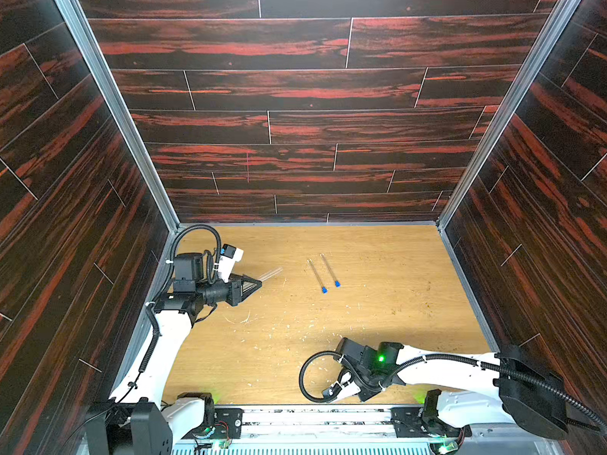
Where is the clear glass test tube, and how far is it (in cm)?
(322, 256), 110.1 cm
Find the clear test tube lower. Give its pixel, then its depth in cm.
(309, 261), 108.2 cm
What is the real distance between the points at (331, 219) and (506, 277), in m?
0.655
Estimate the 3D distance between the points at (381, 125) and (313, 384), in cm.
82.6
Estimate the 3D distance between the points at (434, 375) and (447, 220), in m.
0.890
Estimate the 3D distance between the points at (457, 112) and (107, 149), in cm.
107.0
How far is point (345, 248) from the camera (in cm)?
114.4
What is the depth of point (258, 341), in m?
0.904
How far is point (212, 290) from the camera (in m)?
0.662
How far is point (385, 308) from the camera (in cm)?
96.6
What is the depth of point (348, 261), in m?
1.105
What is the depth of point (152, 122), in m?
0.898
